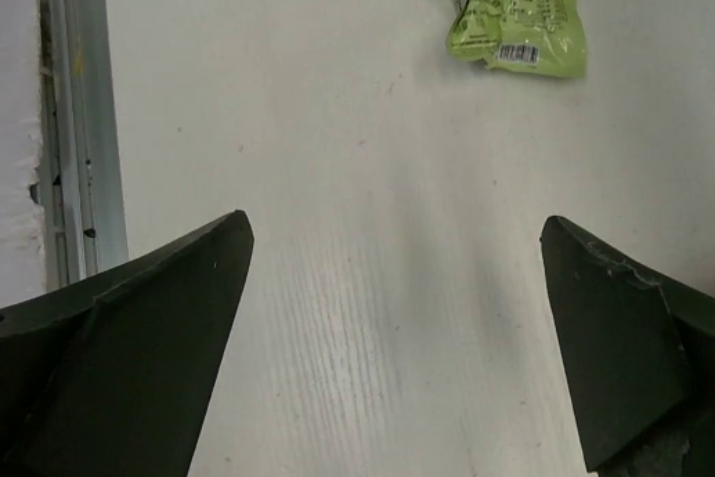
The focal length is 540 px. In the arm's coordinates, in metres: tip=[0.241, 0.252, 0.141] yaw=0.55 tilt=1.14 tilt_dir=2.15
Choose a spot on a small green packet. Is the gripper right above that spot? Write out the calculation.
Small green packet: pixel (508, 0)
Spot straight below the gripper: (423, 263)
Gap right in the picture ~ 0.045 m
Gap up in the picture ~ 0.129 m
Picture right, in the arm's axes = (cos(yaw), sin(yaw)) = (cos(0.55), sin(0.55)) = (0.853, 0.523)
Picture up, in the arm's axes = (-sin(yaw), cos(yaw)) = (-0.523, 0.853)
Move = gap right * picture right + gap up * picture up = 0.045 * (0.853, 0.523) + 0.129 * (-0.523, 0.853) = (-0.029, 0.134) m
New position = tip + move = (0.241, 0.252) + (-0.029, 0.134) = (0.212, 0.386) m
Length of the move = sqrt((-0.029)**2 + 0.134**2) = 0.137 m
Lined up (within 0.02 m)? 0.137 >= 0.02, so no
